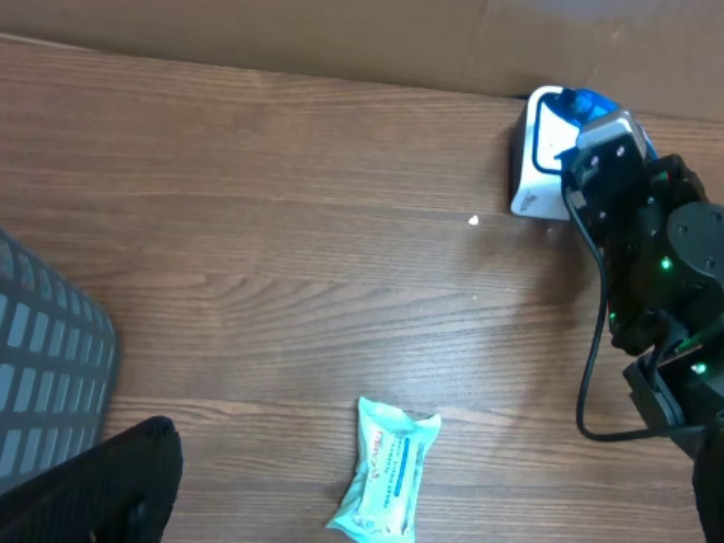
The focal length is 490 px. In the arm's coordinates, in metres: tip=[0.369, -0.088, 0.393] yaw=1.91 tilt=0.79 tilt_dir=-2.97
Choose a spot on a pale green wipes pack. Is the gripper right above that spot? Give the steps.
Pale green wipes pack: at (374, 518)
Where the gripper would land: (359, 436)
Gap right in the image ≈ 0.016 m
Gap up in the image ≈ -0.066 m
Image right, in the arm's axes = (cos(yaw), sin(yaw)) = (cos(1.91), sin(1.91)) = (-0.333, 0.943)
Image up, in the arm's axes = (-sin(yaw), cos(yaw)) = (-0.943, -0.333)
Move = gap right · image right + gap up · image up = 0.016 · (-0.333, 0.943) + (-0.066) · (-0.943, -0.333) = (0.057, 0.037) m
New position = tip + move = (0.369, -0.088) + (0.057, 0.037) = (0.426, -0.051) m
Length of the move = √(0.057² + 0.037²) = 0.068 m
Lined up (within 0.02 m)? 0.068 ≥ 0.02, so no
